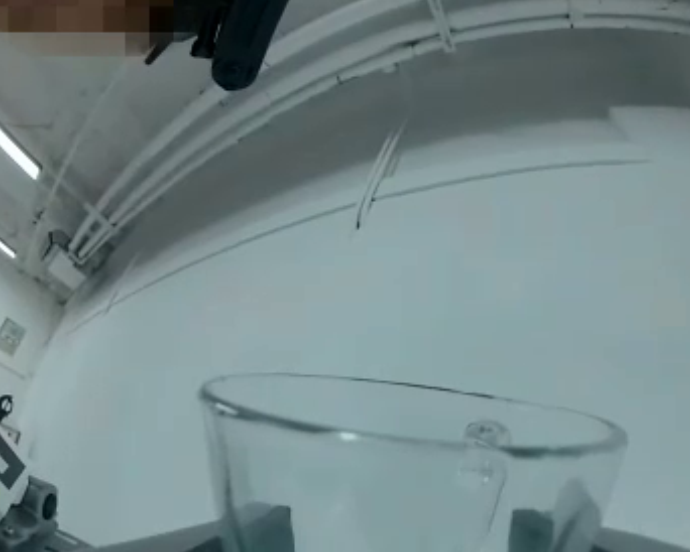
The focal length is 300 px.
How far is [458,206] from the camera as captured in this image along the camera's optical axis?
2.807 feet

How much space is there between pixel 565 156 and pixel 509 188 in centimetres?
24.9

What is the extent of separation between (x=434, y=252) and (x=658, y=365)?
54.8 cm

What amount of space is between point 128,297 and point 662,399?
2.750m

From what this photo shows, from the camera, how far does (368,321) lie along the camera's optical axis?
27.72 inches

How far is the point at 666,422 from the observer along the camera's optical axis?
0.256 m

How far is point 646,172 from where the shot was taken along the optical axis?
621 millimetres

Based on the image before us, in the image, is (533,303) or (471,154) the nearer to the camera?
(533,303)

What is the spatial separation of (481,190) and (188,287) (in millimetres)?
1338

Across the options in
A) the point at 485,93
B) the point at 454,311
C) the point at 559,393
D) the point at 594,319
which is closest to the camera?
the point at 559,393

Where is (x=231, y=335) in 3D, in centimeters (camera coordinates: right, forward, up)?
(-37.1, 97.1, -17.8)

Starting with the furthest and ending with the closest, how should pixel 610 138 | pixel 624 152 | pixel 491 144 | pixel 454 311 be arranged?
pixel 491 144 > pixel 610 138 > pixel 624 152 > pixel 454 311

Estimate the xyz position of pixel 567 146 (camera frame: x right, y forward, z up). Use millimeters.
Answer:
(712, 878, 487)

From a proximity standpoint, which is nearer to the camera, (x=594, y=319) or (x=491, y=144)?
(x=594, y=319)

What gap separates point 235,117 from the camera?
5.308ft

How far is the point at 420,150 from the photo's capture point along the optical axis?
1295mm

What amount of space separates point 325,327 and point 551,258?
55.0cm

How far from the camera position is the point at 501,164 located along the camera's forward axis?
36.41 inches

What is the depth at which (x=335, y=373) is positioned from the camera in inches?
25.23

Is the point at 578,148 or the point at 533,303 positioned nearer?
the point at 533,303

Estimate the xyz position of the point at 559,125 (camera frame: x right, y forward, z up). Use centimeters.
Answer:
(78.7, 101.8, 64.1)

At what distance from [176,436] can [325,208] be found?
94.9cm

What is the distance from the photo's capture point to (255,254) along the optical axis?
1.283 meters
